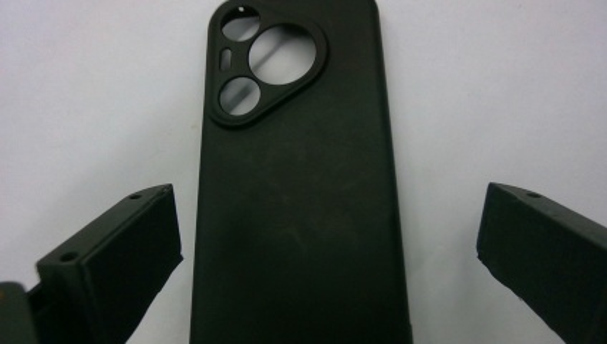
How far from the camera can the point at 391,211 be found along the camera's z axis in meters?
0.11

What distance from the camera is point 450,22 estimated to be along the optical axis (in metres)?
0.14

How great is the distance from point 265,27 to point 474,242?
12.5 centimetres

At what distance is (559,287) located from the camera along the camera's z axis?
0.217ft

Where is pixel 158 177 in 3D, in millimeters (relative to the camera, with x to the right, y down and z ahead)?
(-65, 2, 139)

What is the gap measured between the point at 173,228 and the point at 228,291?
0.127 feet

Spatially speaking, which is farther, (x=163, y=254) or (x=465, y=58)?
(x=465, y=58)

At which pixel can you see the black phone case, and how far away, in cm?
[297, 208], 11.8 cm

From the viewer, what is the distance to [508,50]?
0.14 metres

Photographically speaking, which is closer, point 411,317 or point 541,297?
point 541,297

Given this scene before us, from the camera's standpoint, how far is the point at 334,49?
13.3 centimetres

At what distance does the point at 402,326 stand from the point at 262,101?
0.327 feet

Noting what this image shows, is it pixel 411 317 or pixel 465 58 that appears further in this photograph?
pixel 465 58

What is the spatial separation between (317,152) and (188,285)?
74 millimetres

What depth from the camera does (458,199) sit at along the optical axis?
0.12 m

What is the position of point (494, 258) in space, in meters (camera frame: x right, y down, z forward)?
(0.053, 0.024, 0.085)

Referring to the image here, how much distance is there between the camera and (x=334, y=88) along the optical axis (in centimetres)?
12.9

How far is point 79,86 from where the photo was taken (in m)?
0.16
